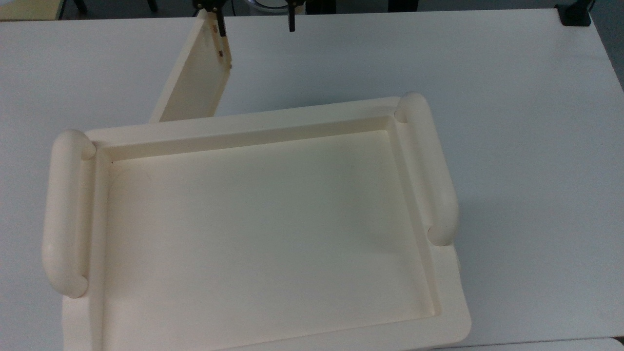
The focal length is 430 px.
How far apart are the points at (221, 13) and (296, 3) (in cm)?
9.7
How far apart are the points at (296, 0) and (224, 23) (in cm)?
9.9
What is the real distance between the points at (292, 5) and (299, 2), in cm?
1.1
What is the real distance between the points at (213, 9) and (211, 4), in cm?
0.7
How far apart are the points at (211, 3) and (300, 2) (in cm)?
11.2
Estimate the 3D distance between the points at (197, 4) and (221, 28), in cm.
4.4
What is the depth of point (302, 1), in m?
0.56
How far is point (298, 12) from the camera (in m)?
0.57
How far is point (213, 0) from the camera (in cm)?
54.5
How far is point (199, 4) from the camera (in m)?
0.54
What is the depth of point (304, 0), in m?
0.56
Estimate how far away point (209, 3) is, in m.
0.54
